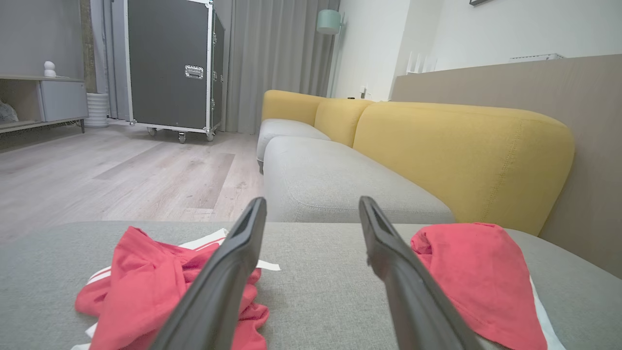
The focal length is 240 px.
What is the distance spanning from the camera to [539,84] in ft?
2.817

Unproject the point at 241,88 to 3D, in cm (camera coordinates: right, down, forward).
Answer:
(-98.4, -137.3, 330.5)

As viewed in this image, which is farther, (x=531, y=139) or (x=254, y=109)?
(x=254, y=109)

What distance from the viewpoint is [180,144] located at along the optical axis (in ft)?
7.698

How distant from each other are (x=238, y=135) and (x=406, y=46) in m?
2.219

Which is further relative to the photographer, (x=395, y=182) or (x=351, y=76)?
(x=351, y=76)

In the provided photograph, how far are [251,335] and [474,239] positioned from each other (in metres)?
0.314

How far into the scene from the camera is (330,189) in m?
0.710

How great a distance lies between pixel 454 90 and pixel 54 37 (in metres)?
3.399

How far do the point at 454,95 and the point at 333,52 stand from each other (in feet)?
8.665

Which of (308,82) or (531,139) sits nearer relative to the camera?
(531,139)

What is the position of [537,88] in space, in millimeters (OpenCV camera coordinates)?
(857, -371, 863)

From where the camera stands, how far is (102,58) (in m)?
2.748

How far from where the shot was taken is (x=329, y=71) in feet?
11.490

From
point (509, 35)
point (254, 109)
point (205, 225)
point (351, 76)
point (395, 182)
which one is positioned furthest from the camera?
point (254, 109)

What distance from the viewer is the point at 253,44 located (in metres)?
3.164

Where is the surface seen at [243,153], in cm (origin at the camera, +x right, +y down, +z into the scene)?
(-67.2, -32.2, 235.3)

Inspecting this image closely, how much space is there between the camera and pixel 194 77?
2196 millimetres

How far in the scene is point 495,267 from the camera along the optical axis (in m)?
0.302

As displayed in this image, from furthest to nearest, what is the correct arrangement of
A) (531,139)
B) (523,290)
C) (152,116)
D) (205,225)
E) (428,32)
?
1. (152,116)
2. (428,32)
3. (531,139)
4. (205,225)
5. (523,290)

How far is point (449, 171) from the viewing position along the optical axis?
2.807ft

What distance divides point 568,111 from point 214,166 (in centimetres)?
195.8

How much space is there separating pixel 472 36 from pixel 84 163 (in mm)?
2640
